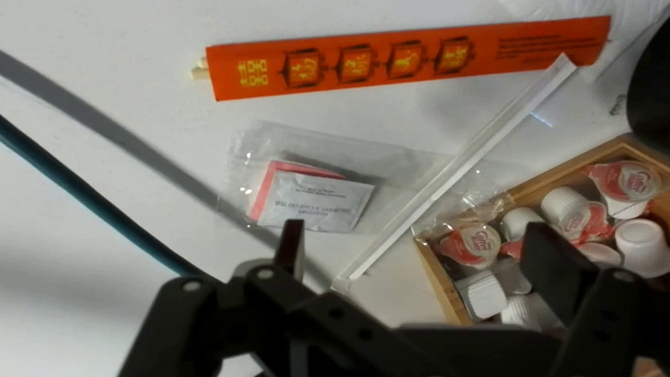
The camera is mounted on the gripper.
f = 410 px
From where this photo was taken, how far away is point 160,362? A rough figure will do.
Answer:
82 millimeters
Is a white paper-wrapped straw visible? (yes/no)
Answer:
yes
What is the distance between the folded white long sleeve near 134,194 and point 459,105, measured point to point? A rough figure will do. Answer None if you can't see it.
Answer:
None
